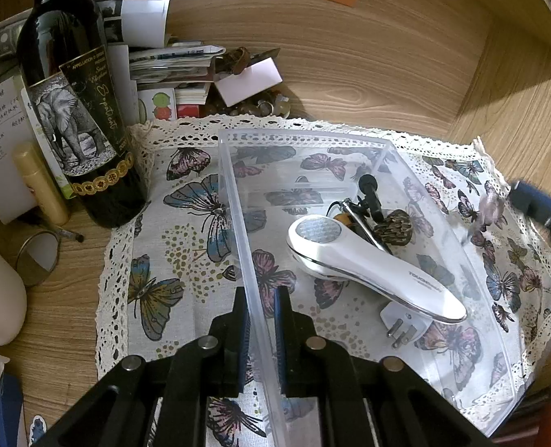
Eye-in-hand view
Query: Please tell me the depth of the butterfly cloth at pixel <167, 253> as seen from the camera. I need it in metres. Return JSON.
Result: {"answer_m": 0.195}
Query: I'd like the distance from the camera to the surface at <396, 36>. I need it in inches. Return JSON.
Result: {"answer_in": 11.1}
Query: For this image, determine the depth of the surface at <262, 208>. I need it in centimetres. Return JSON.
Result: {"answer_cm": 23.7}
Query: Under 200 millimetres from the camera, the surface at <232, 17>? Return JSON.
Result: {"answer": false}
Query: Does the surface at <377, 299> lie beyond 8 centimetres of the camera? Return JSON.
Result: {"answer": true}
